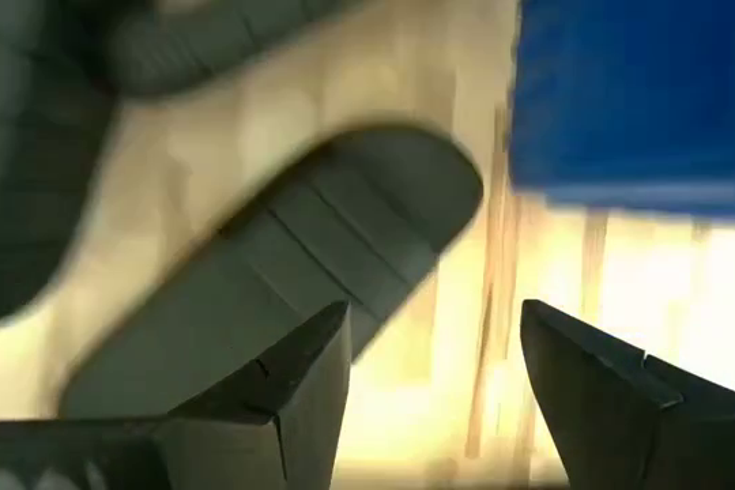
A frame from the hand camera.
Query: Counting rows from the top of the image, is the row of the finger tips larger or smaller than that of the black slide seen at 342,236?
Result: Larger.
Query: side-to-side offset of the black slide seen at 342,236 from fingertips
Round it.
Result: Left by 0.04 meters.
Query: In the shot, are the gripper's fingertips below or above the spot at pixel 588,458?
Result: Above.
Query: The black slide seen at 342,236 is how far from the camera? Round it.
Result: Approx. 0.23 meters.
